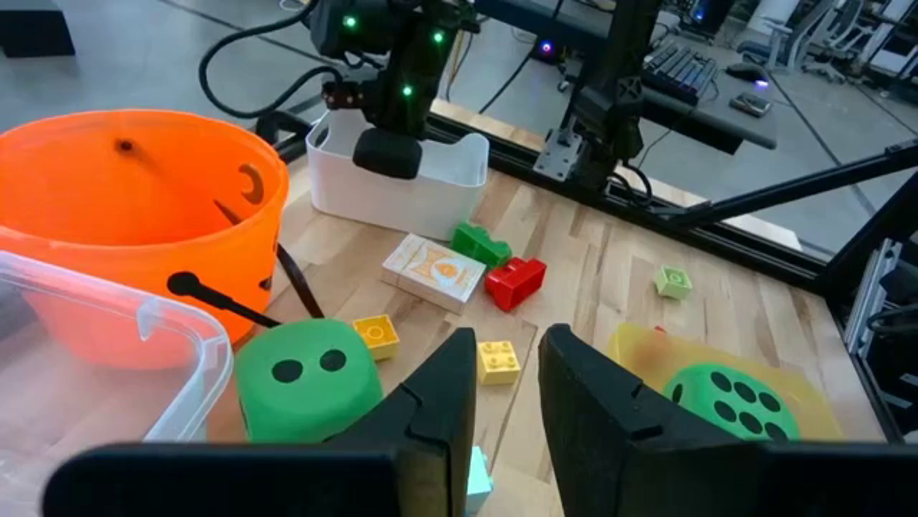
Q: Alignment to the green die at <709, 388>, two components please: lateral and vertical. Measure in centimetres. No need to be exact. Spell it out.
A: seventeen centimetres to the right; fifteen centimetres down
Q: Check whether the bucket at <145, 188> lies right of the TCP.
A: no
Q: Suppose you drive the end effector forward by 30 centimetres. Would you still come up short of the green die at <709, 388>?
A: no
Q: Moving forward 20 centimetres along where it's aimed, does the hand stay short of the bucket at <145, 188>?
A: yes
